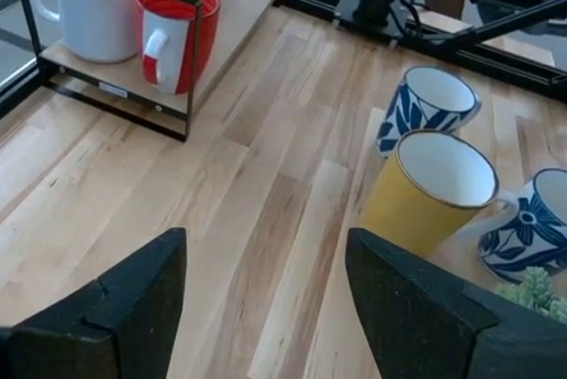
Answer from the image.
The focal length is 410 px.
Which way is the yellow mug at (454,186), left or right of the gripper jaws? It's right for the yellow mug at (454,186).
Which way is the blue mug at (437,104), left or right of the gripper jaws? It's right for the blue mug at (437,104).
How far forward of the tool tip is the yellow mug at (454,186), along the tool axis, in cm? 26.0cm from the fingertips.
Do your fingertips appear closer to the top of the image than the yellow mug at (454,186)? No.
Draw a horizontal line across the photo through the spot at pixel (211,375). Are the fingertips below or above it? In the photo, the fingertips are above the spot at pixel (211,375).
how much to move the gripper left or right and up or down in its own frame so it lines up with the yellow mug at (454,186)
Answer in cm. The gripper should go 19.3cm to the right and 8.5cm down.
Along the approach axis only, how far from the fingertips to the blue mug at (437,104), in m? Approx. 0.378m.
